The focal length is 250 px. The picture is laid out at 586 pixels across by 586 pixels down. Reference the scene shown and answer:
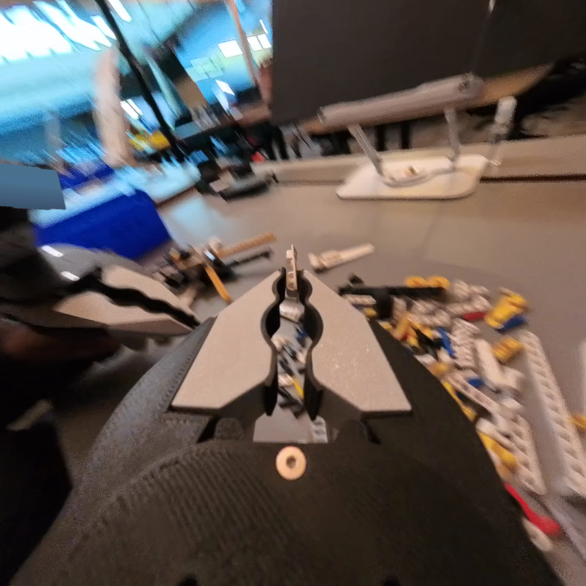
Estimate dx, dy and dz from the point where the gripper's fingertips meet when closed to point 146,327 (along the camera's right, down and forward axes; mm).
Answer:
(-119, 42, 48)

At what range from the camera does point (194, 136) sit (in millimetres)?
2628

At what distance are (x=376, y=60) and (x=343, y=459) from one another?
0.456 m

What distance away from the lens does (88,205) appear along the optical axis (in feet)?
1.988

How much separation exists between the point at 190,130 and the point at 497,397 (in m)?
3.239

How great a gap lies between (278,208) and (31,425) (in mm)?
483

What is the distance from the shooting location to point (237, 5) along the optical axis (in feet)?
16.017

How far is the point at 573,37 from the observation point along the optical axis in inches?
8.76

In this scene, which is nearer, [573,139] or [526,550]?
[526,550]

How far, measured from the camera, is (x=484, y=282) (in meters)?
0.242

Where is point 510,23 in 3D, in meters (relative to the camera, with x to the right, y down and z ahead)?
(0.216, -0.267, 0.244)

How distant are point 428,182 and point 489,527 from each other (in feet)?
1.590

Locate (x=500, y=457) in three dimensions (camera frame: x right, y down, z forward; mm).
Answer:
(119, 94, 140)

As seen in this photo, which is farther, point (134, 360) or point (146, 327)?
point (134, 360)

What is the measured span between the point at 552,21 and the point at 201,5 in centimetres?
748.2

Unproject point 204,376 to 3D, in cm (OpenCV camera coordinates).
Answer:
(-2.6, 2.4, 7.2)

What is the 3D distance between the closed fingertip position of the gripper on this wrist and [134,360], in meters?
0.253

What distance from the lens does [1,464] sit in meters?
0.200

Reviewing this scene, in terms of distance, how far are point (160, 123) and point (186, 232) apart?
4.317ft

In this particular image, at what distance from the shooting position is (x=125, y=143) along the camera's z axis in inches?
40.69

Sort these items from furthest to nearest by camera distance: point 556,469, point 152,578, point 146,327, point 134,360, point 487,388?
point 134,360
point 146,327
point 487,388
point 556,469
point 152,578

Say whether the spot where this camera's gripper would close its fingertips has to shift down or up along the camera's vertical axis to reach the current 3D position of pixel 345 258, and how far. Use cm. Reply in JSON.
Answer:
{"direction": "up", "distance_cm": 3.1}

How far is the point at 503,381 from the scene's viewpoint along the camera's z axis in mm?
167

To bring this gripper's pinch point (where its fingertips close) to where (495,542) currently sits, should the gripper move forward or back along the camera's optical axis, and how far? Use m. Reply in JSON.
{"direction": "back", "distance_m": 0.112}

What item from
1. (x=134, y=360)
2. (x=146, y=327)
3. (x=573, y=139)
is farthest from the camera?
(x=573, y=139)

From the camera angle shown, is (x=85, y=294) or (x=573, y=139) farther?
(x=573, y=139)

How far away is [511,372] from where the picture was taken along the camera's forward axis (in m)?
0.171
